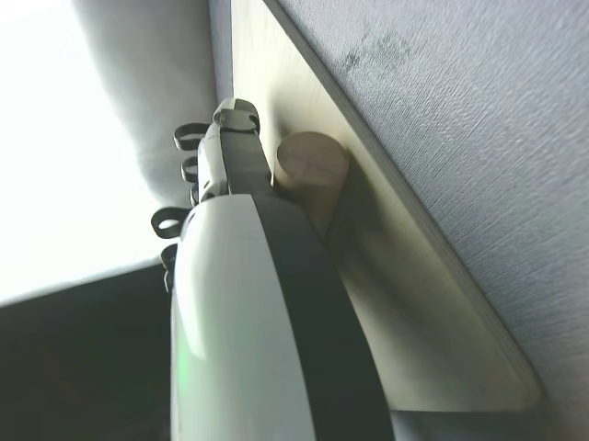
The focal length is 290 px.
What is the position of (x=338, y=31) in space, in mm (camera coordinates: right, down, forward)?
(12, -76, 102)

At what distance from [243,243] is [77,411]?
63.0 centimetres

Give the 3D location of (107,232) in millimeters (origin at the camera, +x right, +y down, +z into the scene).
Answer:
(-297, -18, 426)

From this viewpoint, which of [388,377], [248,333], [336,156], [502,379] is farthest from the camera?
[388,377]

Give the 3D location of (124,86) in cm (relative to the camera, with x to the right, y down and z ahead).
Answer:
(-17.2, -15.0, 26.7)

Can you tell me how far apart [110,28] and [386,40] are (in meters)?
0.259

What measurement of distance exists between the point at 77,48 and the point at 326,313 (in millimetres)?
313

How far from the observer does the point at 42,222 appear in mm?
370

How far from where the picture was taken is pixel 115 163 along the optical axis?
1.099ft

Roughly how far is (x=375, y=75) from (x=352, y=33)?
0.060 feet

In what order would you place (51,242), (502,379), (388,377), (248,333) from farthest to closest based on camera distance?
(51,242)
(388,377)
(502,379)
(248,333)

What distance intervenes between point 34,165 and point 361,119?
376 mm

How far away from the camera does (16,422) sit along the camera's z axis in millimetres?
455

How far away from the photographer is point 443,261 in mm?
85

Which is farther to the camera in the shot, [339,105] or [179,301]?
[339,105]

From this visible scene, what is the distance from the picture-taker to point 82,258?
45.4 centimetres

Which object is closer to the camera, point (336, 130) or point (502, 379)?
point (502, 379)

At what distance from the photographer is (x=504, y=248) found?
0.071 m

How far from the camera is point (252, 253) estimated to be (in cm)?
6.5

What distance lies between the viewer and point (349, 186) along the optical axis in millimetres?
115

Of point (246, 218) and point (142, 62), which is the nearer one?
point (246, 218)

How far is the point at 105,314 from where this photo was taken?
1.658 ft

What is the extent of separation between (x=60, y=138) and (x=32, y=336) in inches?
15.10
